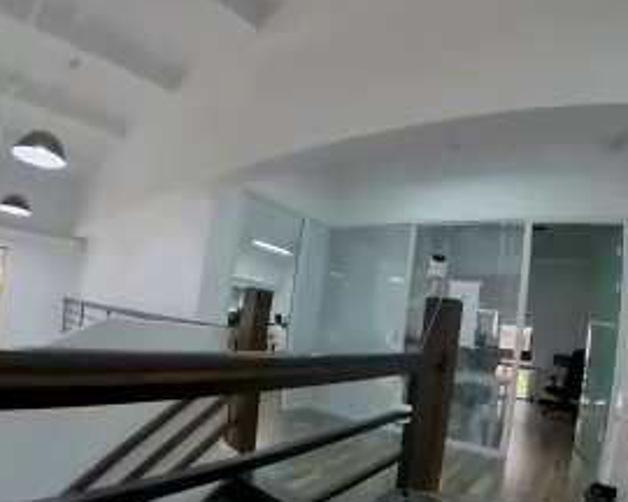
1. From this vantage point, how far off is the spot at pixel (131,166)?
Around 4.86 metres.
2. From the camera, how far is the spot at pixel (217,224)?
Around 3.63 metres.
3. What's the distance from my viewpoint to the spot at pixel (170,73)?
Around 4.27 metres.
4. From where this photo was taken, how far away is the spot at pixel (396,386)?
Around 3.58 metres.
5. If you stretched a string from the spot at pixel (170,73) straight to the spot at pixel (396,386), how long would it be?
Around 4.59 metres.
